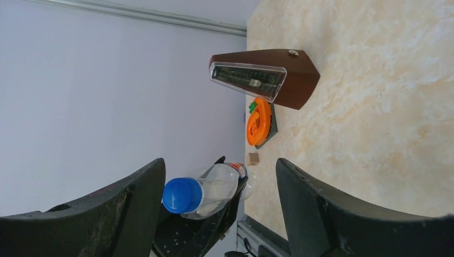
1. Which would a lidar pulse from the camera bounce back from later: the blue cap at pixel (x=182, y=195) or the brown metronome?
The brown metronome.
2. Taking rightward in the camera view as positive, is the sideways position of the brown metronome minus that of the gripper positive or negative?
Positive.
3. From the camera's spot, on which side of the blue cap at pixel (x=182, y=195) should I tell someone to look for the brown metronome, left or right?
Right.
